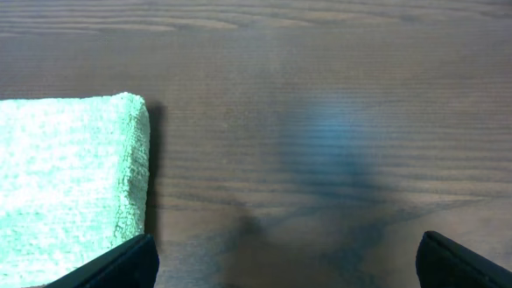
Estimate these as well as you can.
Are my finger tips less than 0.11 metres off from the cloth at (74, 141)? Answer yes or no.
No
